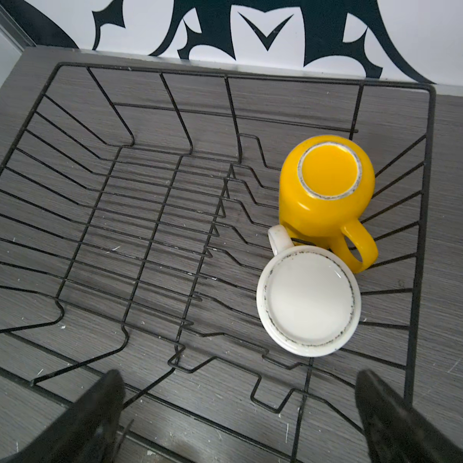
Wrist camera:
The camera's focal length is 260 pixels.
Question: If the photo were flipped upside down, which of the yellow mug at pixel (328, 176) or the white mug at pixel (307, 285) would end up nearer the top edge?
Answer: The white mug

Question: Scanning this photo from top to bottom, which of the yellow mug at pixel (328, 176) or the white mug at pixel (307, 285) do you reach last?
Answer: The white mug

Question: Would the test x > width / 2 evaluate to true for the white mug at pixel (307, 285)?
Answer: Yes

